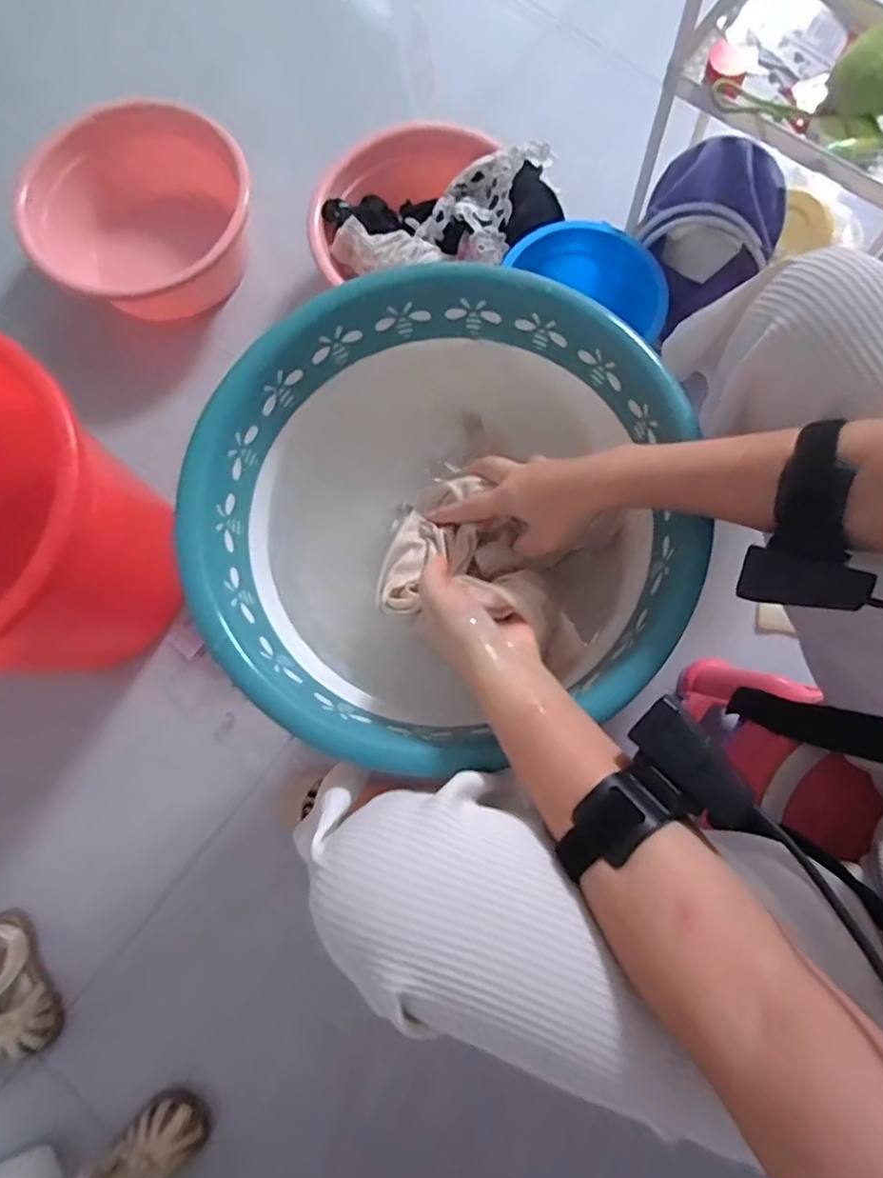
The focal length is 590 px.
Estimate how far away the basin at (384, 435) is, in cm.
47.2
